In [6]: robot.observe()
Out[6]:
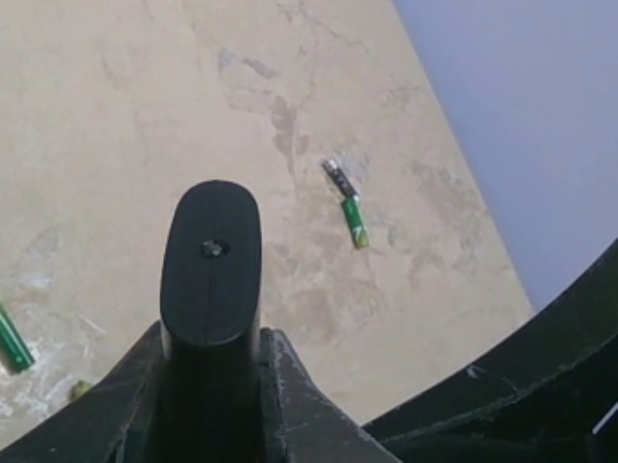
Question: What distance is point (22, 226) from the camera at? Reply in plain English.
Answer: Somewhere near 38.2 cm.

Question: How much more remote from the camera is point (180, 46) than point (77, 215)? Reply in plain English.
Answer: Looks like 12.1 cm.

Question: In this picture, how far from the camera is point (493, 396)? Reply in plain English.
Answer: It's roughly 15.7 cm from the lens.

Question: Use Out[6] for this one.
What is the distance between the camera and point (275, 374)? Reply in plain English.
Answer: 11.2 cm, roughly.

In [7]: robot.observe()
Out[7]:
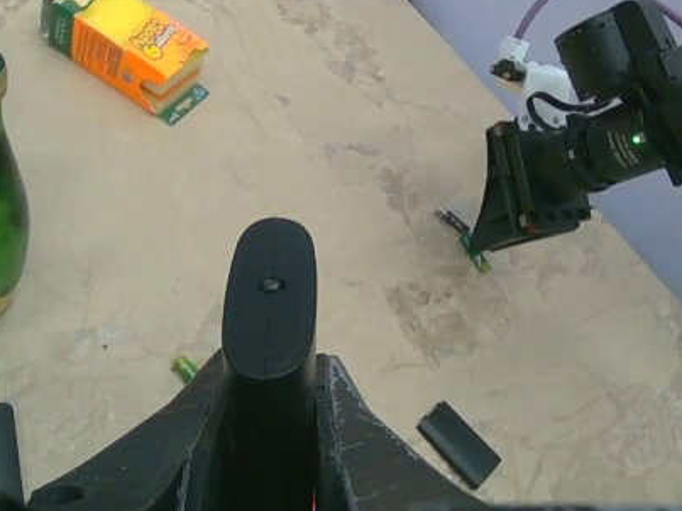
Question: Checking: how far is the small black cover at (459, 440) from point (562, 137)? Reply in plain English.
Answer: About 24.8 cm, straight-line.

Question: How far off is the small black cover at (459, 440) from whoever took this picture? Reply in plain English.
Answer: I'd estimate 50.3 cm.

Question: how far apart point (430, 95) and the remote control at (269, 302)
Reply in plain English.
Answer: They're about 73.6 cm apart.

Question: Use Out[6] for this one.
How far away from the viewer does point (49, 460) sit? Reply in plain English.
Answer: Around 7.7 cm.

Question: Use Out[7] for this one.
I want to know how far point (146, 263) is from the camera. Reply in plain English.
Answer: About 47.6 cm.

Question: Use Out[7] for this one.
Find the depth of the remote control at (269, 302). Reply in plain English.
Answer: Close to 10.4 cm.

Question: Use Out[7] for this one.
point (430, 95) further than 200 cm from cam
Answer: no

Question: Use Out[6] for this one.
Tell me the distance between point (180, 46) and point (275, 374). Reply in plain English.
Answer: approx 46.1 cm

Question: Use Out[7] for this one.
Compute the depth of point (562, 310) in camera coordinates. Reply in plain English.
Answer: 66.5 cm or so.

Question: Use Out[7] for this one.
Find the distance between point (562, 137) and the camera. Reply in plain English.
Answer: Its depth is about 52.3 cm.

